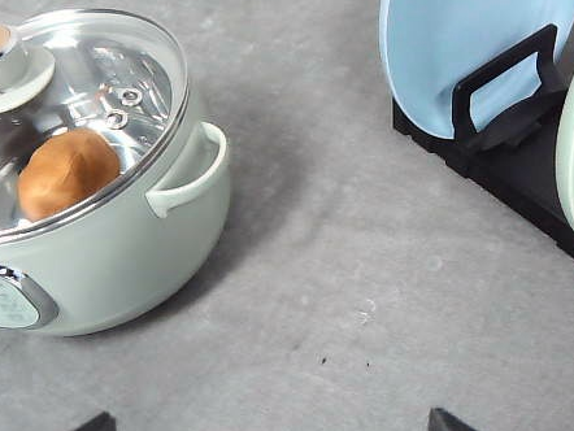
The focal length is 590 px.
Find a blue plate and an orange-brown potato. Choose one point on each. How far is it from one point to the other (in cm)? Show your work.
Blue plate: pixel (444, 27), depth ~ 46.9 cm
Orange-brown potato: pixel (74, 164), depth ~ 45.0 cm
Offset in the image plane ~ 30.9 cm
Depth offset = 46.9 - 45.0 = 1.9 cm
Total distance = sqrt(offset in the image plane**2 + depth offset**2) = sqrt(30.9**2 + 1.9**2) = 31.0 cm
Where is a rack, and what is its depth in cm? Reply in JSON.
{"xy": [508, 157], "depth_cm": 49.6}
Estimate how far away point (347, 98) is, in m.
0.585
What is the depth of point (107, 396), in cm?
44.5
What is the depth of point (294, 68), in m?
0.627
